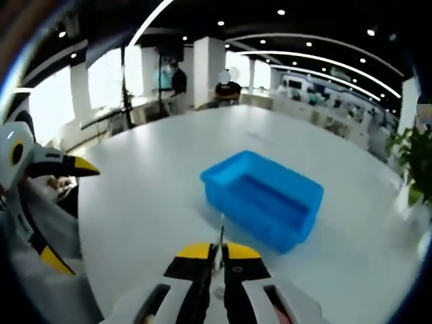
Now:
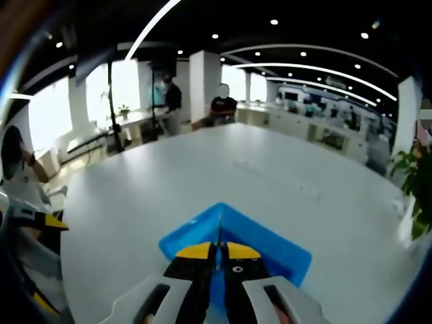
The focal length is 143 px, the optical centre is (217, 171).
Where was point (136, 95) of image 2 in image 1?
[139, 81]
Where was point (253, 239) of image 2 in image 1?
[272, 181]
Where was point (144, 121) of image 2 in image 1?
[150, 104]
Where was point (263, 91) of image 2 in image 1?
[267, 78]
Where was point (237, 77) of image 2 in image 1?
[242, 64]
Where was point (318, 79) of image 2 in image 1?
[323, 69]
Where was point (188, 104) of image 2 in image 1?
[192, 89]
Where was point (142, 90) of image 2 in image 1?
[146, 75]
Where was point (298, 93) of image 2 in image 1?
[301, 82]
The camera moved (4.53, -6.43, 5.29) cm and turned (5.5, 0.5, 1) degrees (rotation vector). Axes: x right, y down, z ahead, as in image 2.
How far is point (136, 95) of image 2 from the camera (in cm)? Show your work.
Match in image 1: (139, 81)
Lens distortion: too large to triangulate
Depth by eye ≈ 308.6 cm
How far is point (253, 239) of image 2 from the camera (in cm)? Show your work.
Match in image 1: (272, 181)
Lens distortion: too large to triangulate
Depth by eye ≈ 19.8 cm
